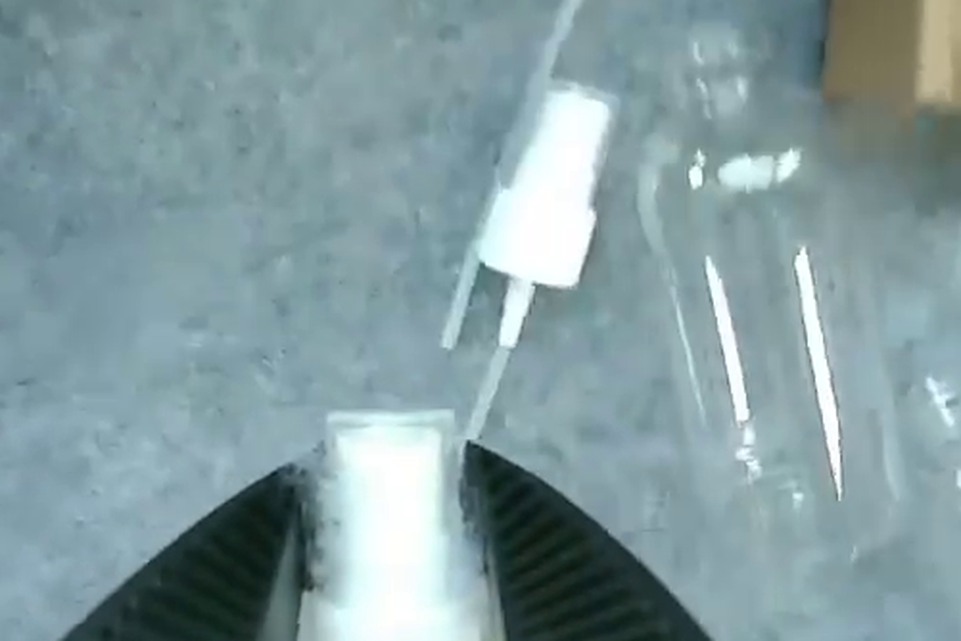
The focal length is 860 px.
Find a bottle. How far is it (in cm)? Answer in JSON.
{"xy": [749, 221], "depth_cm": 19.3}
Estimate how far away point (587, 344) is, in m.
0.204
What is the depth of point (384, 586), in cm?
11.7
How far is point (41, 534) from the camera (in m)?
0.233
